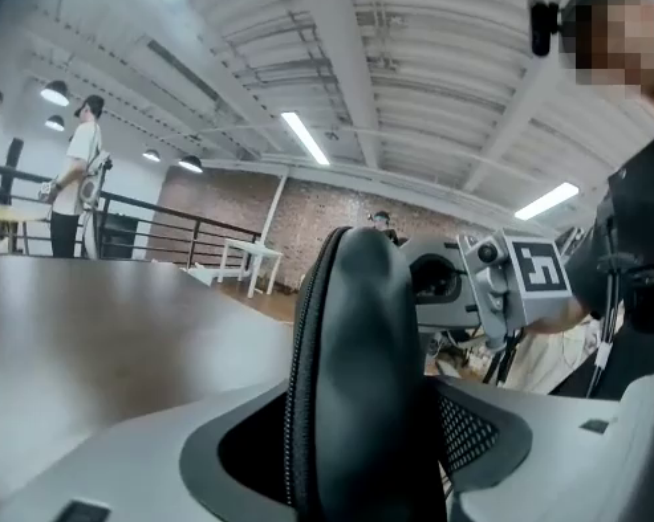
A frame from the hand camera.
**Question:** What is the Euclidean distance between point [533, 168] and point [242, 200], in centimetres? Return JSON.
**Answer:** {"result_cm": 570.6}

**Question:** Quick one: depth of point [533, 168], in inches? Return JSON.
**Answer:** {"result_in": 70.7}

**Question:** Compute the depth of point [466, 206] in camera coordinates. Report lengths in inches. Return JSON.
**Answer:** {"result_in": 123.8}

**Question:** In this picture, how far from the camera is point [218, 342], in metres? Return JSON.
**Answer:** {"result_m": 0.448}

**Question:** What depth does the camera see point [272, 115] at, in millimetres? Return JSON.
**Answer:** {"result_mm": 3078}

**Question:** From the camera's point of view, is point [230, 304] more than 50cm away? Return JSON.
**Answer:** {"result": true}

